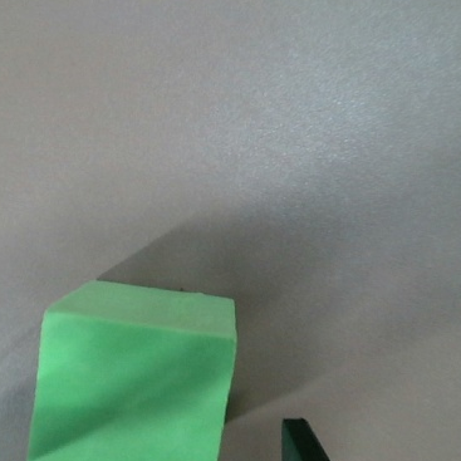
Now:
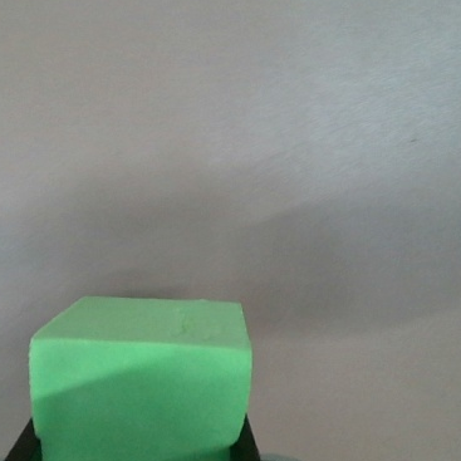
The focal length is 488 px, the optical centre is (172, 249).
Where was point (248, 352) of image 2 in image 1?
moved
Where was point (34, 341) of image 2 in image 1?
moved
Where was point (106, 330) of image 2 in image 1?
moved
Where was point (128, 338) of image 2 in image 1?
moved
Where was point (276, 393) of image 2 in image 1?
out of view
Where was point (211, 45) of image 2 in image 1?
out of view
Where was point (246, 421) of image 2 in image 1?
on the gripper
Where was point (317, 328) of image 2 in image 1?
out of view
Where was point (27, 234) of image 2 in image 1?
out of view
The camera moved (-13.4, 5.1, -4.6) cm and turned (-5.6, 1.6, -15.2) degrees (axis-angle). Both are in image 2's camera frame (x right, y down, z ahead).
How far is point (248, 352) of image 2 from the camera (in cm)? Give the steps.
In image 1: it moved, so can't triangulate
Estimated depth: about 12.0 cm
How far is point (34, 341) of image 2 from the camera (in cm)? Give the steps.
In image 1: it moved, so can't triangulate
Estimated depth: about 12.5 cm
